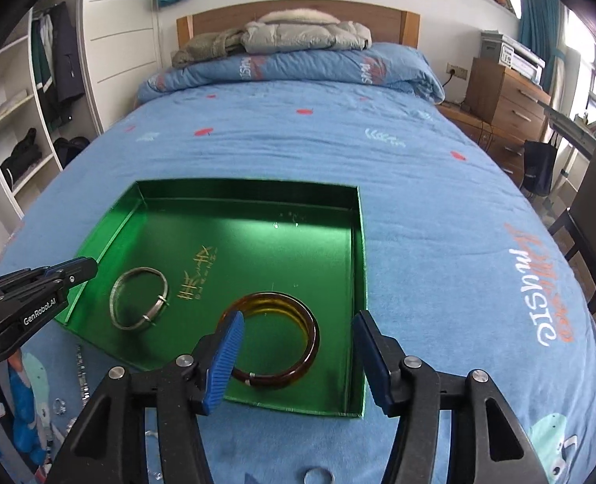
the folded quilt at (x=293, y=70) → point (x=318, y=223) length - 972 millimeters
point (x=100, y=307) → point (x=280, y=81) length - 1041 millimeters
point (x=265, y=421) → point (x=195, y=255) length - 166 millimeters
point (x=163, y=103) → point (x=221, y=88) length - 257 millimeters
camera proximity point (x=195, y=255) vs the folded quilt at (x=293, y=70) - point (x=195, y=255)
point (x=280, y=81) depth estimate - 882 millimeters
